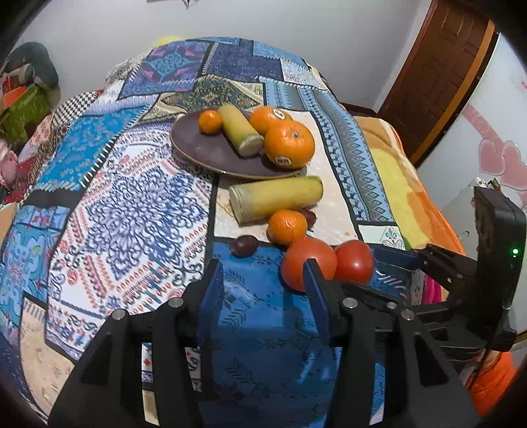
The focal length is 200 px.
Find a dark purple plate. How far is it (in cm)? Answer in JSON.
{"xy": [213, 152], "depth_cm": 24.0}
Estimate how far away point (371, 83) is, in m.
1.567
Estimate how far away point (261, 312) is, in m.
0.140
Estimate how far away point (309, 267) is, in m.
0.108
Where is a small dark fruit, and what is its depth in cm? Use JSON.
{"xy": [244, 246], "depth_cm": 16.9}
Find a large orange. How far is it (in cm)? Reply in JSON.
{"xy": [288, 143], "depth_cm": 21.9}
